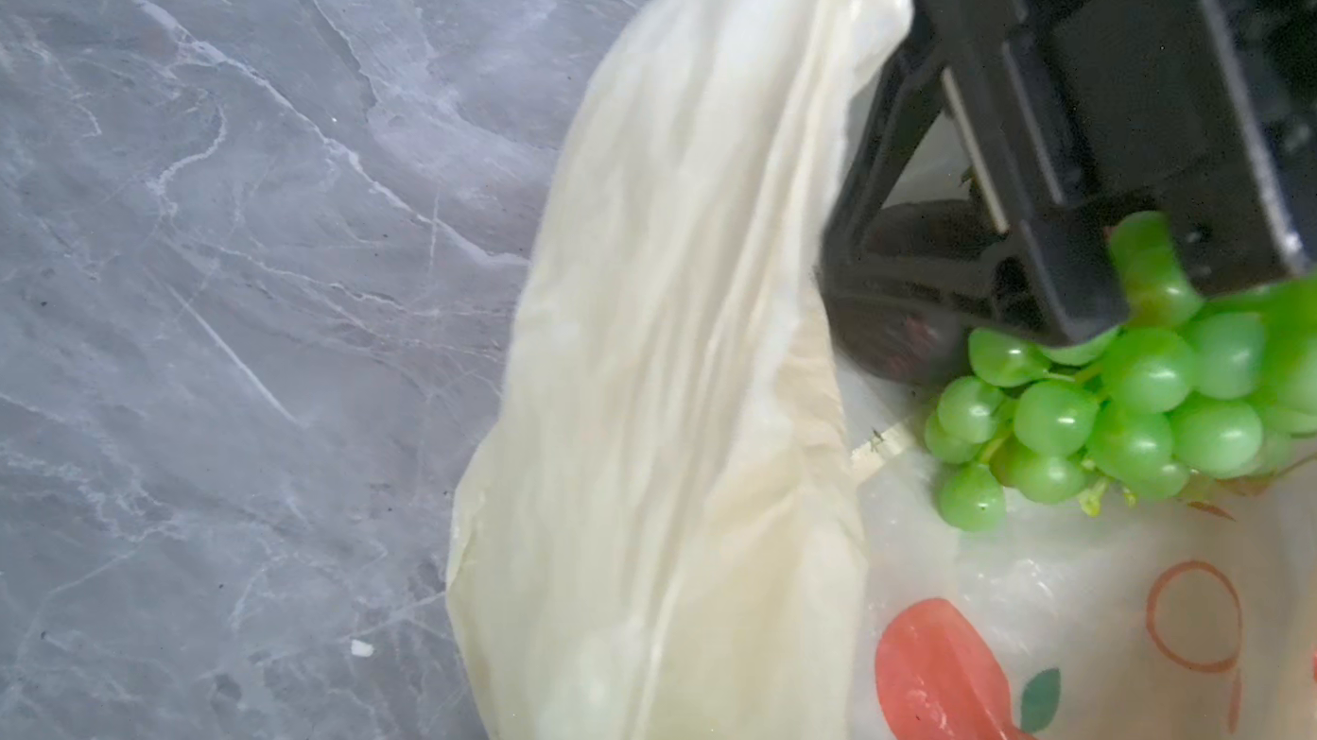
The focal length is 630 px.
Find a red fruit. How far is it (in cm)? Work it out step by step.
Pixel: (943, 685)
Edge pixels: (887, 720), (1000, 668)
Size in pixels = √((1000 - 887)² + (720 - 668)²) = 124 px
Real size ≈ 3.6 cm
Depth = focal length · real size / size in pixels = 630 · 3.6 / 124 = 18.3 cm
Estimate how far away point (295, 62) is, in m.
0.256
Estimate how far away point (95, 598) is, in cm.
16.2
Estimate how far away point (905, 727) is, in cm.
17.3
